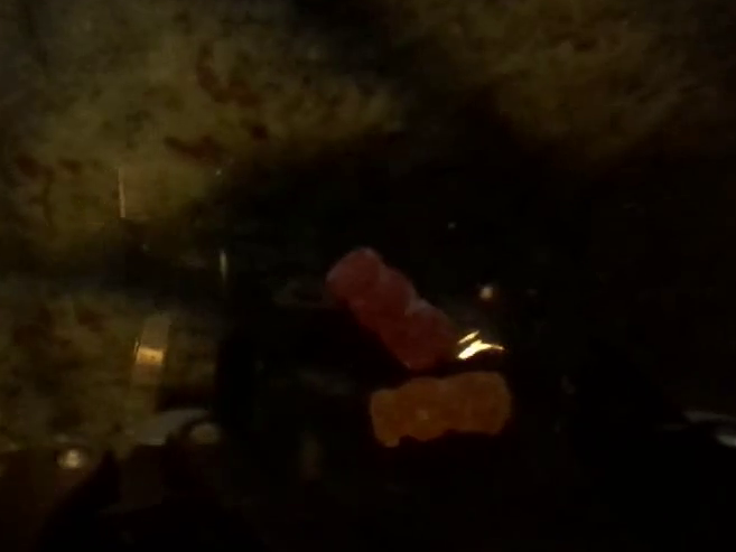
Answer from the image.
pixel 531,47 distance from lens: 0.155 m
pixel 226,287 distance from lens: 0.166 m
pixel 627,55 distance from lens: 0.158 m
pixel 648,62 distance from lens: 0.159 m
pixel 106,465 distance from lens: 0.111 m
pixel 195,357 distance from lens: 0.171 m
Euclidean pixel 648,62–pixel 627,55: 0.004 m
